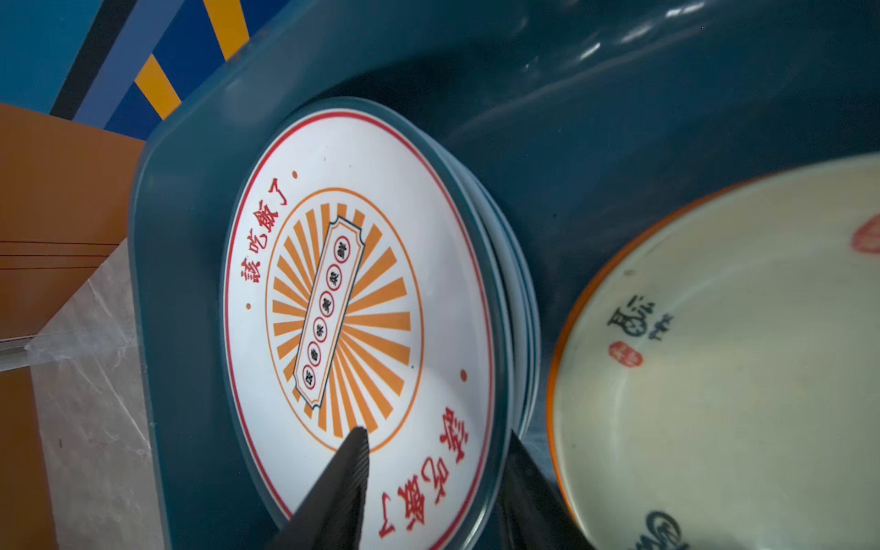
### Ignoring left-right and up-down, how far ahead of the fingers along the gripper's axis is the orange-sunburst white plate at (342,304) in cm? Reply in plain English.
The gripper's remaining advance to be level with the orange-sunburst white plate at (342,304) is 6.0 cm.

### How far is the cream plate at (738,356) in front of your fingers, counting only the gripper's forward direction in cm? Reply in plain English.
The fingertips would come level with the cream plate at (738,356) after a forward move of 1.2 cm.

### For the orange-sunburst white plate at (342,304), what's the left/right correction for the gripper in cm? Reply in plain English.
Centering the tool tip on the orange-sunburst white plate at (342,304) calls for a sideways translation of 3.9 cm left.

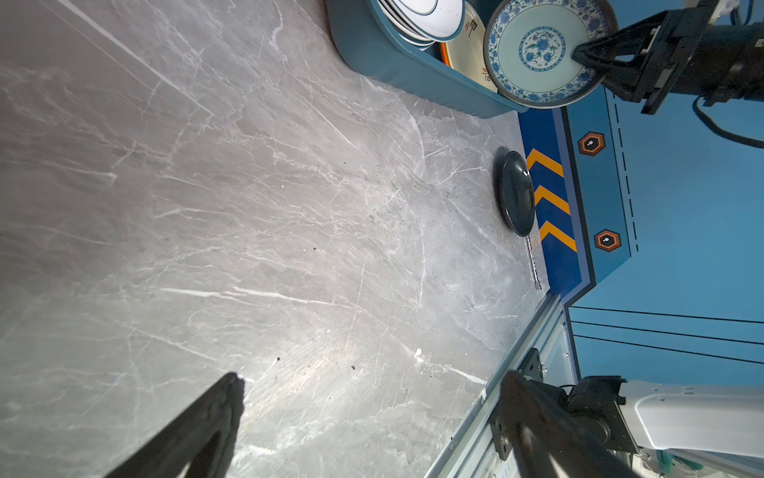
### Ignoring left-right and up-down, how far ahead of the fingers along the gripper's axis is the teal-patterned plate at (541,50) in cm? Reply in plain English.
The gripper's remaining advance to be level with the teal-patterned plate at (541,50) is 34.0 cm.

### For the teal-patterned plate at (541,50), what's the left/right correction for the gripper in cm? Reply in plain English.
Centering the tool tip on the teal-patterned plate at (541,50) calls for a sideways translation of 22.2 cm right.

